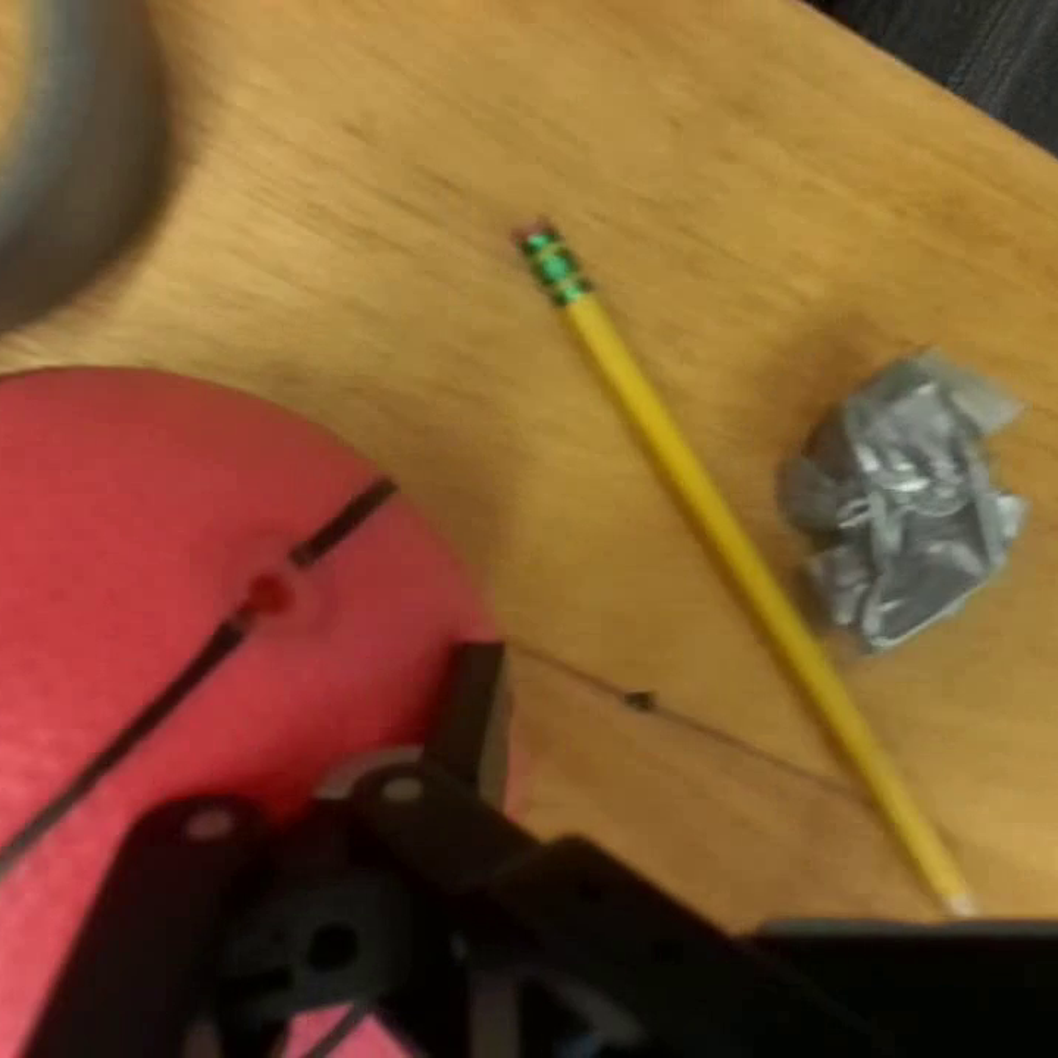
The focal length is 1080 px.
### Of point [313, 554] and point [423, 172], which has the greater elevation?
point [313, 554]

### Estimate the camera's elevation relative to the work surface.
22 centimetres

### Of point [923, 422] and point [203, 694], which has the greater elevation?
point [203, 694]

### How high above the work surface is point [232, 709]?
9 centimetres

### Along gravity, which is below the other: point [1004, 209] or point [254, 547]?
point [1004, 209]

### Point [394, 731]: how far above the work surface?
8 centimetres

